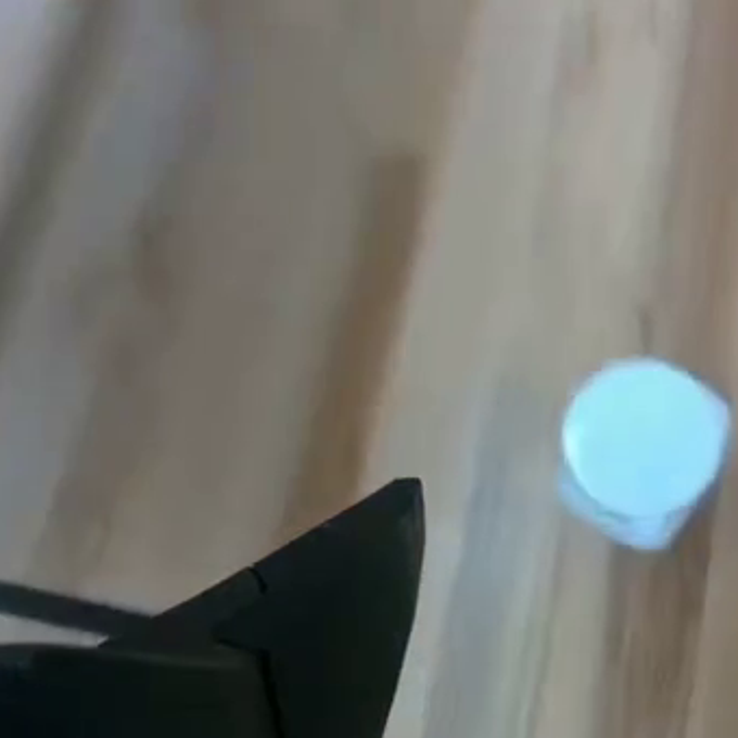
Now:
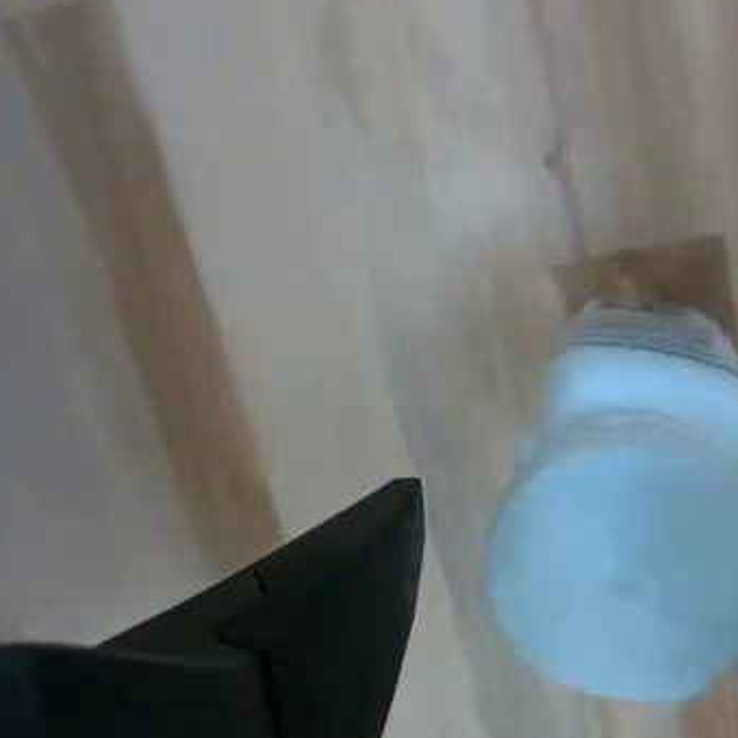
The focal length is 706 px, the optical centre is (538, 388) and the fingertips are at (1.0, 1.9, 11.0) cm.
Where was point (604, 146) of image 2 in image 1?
[678, 317]
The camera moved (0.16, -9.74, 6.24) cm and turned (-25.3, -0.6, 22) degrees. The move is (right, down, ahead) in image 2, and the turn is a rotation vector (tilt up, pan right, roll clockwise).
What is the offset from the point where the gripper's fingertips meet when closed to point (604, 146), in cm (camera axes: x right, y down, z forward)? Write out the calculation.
Match in image 1: (678, 317)
Lens distortion: small
Without the rotation = (678, 317) rotated by (25.3, 0.6, -22) degrees = (601, -91)
Parallax in y = -91 − 146 = -237 px
Pixels from centre = -91 − 388 = -479 px
Depth = (focal length × move down − pixels from centre × move ahead) / parallax = (706 × (-9.74) − (-479) × 6.24) / (-237) = (-6876.44 − (-2988.96)) / (-237) = -3887.48 / (-237) = 16.4 cm
Right of the camera = (x − centre x) × depth / focal length = (604 − 538) × 16.4 / 706 = 1.5 cm
Down from the camera = (y − centre y) × depth / focal length = (146 − 388) × 16.4 / 706 = -5.6 cm
Offset = (right, down, depth) − fingertips = (1.5, -5.6, 16.4) − (1.0, 1.9, 11.0) = (0.5, -7.5, 5.4) cm
Between the fingers? no
